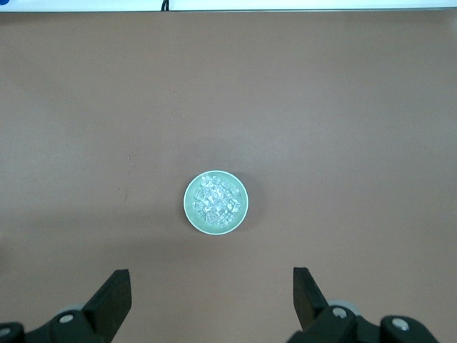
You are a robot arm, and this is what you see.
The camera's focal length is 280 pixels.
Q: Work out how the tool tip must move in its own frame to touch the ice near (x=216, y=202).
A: 16 millimetres left / 57 millimetres down / 440 millimetres forward
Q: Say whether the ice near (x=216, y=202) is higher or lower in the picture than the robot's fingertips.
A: Higher
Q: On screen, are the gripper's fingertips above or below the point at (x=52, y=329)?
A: Above
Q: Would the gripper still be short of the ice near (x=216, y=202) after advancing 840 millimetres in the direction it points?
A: No
